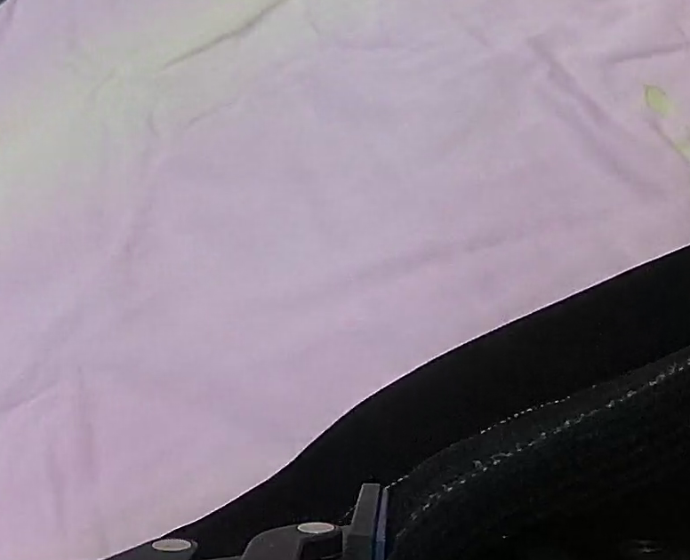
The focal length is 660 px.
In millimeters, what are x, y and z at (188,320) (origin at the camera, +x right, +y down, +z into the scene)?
(-72, 18, 294)

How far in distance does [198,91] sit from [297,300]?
211mm

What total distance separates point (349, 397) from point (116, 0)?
53.9 cm

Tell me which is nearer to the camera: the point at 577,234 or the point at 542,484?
the point at 542,484

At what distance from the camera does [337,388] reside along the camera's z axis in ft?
0.789

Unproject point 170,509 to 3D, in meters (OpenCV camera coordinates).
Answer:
(-0.070, 0.088, 0.238)

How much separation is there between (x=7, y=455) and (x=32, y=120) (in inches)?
12.95

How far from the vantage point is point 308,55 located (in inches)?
15.27

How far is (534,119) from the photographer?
285mm

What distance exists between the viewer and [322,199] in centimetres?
30.5

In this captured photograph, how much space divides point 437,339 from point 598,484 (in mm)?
145

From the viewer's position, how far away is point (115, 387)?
0.288 m

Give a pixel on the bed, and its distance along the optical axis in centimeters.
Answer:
(231,148), 36.1 centimeters

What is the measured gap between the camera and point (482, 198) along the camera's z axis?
268 millimetres

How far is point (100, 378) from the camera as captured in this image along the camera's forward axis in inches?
11.65

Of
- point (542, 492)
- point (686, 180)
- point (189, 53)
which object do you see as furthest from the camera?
point (189, 53)

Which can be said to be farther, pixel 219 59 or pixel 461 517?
pixel 219 59

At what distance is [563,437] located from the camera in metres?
0.092
